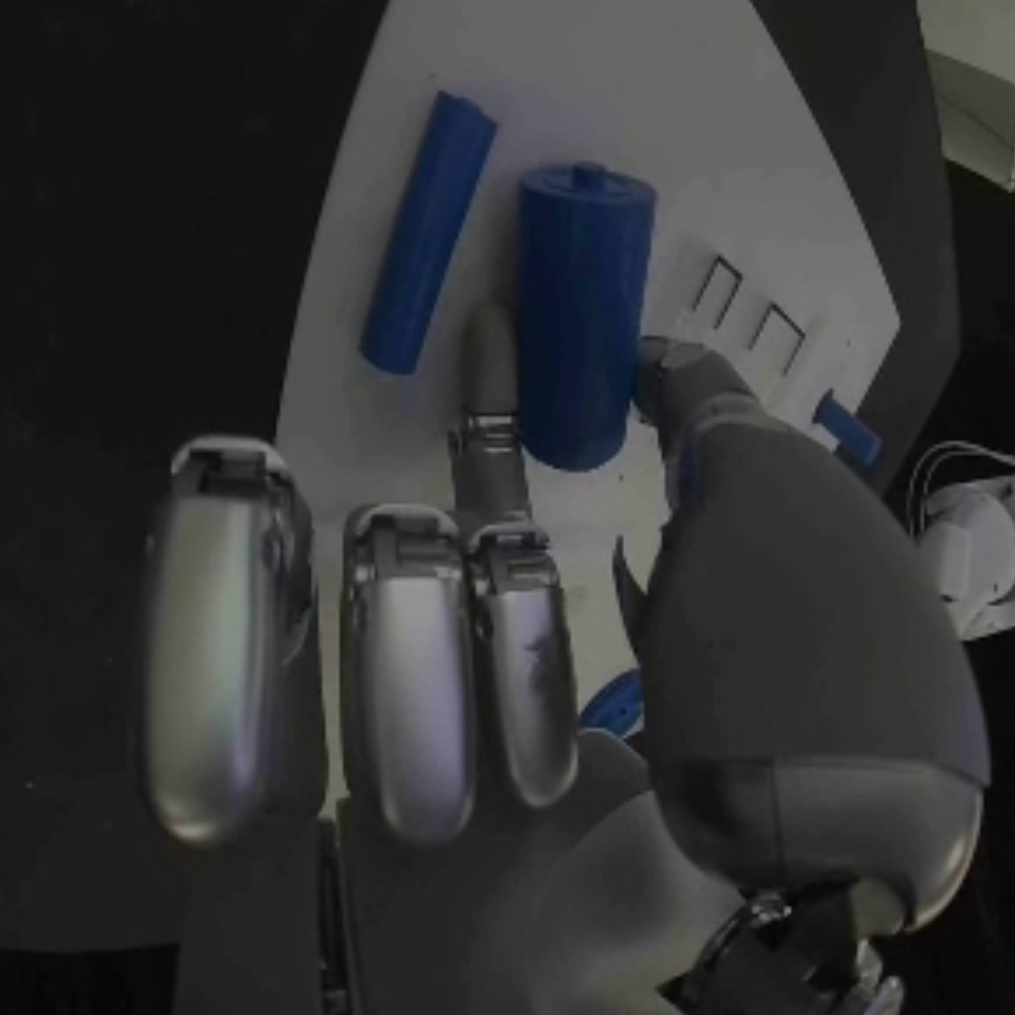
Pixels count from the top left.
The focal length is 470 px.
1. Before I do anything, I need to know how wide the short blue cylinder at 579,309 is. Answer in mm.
30mm
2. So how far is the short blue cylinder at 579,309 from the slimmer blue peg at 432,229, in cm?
3.7cm
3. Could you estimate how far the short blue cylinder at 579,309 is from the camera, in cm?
10.7cm
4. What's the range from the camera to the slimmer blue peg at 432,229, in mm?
91mm
